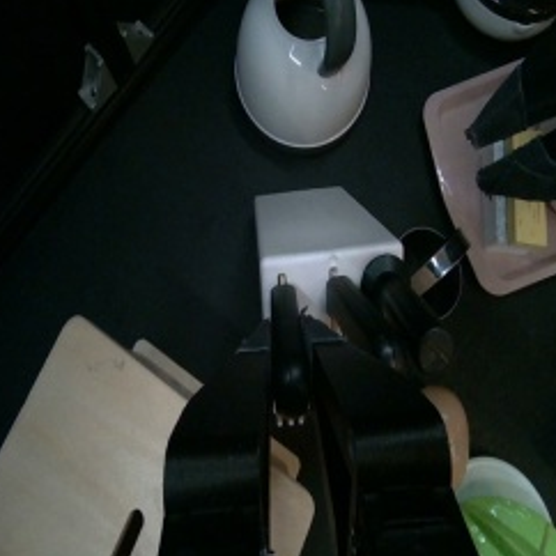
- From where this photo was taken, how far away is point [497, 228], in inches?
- 11.6 in
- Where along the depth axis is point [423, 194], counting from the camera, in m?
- 0.324 m
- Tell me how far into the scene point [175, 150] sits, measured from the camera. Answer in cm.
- 33.4 cm
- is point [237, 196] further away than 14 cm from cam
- Yes
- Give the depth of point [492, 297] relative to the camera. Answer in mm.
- 307 mm
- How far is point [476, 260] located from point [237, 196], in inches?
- 8.3 in
